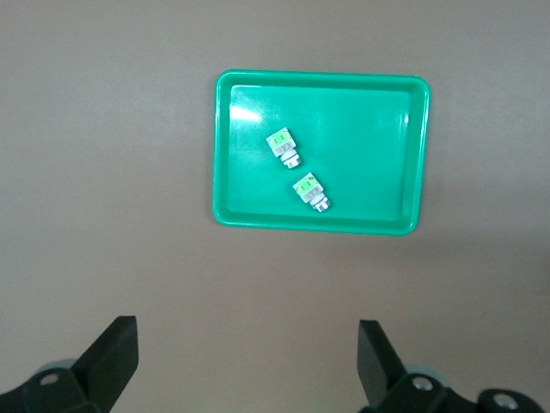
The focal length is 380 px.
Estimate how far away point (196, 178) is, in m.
0.644
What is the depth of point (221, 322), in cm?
68.3
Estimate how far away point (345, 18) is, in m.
0.591
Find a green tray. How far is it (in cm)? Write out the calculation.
Location: (356, 126)
Endpoints: (214, 148), (423, 156)
Size in the image = sqrt((423 - 214)**2 + (156 - 148)**2) = 209 px
Physical size ~ 33.6 cm
Depth = focal length * physical size / size in the image = 380 * 33.6 / 209 = 61.1 cm
